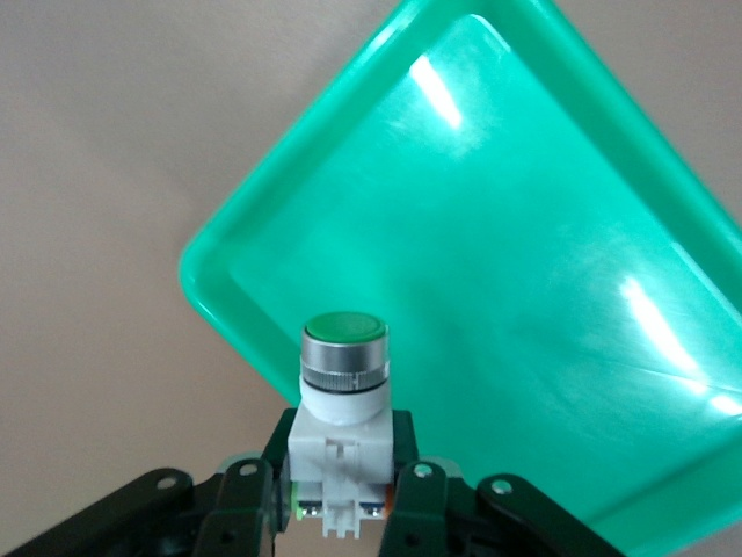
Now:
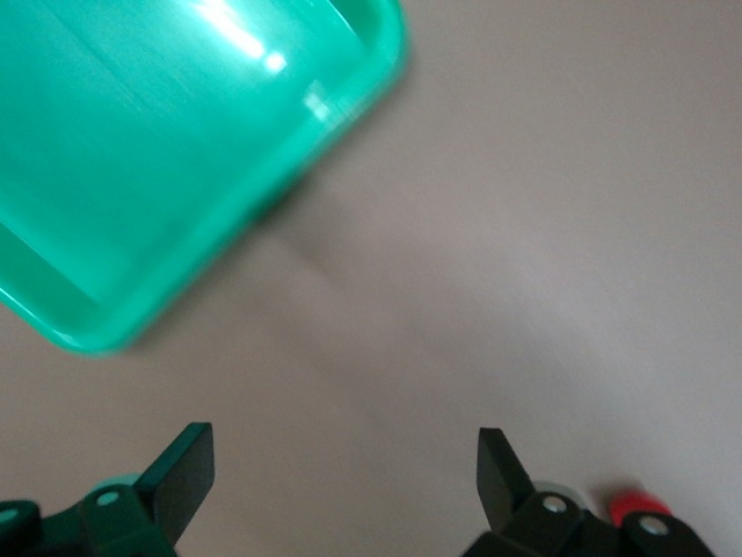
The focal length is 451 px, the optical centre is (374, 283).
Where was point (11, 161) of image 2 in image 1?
[471, 461]
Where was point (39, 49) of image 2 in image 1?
[517, 393]
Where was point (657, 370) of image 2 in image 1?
out of view
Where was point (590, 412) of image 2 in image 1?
out of view
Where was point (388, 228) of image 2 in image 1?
out of view
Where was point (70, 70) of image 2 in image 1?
[536, 407]
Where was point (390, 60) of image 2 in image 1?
out of view
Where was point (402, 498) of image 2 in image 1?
out of view
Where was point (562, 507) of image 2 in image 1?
on the gripper
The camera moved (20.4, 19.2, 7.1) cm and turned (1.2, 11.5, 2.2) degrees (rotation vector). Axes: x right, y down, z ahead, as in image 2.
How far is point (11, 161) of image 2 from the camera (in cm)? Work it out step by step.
Same point in image 1: (471, 461)
Lens distortion: small
Without the rotation = (471, 461) rotated by (-1.2, -11.5, -2.2) degrees = (386, 466)
Disparity in x = 386 - 11 = 375 px
Pixels from centre = 386 - 374 = 12 px
Depth = (focal length * move right - pixels from centre * move ahead) / disparity = (451 * 20.4 - 12 * 7.1) / 375 = (9200.4 - 85.2) / 375 = 9115.2 / 375 = 24.3 cm
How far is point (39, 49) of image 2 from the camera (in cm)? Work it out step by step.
Same point in image 1: (517, 393)
Lens distortion: small
Without the rotation = (517, 393) rotated by (-1.2, -11.5, -2.2) degrees = (427, 395)
Disparity in x = 427 - 39 = 388 px
Pixels from centre = 427 - 374 = 53 px
Depth = (focal length * move right - pixels from centre * move ahead) / disparity = (451 * 20.4 - 53 * 7.1) / 388 = (9200.4 - 376.3) / 388 = 8824.1 / 388 = 22.7 cm
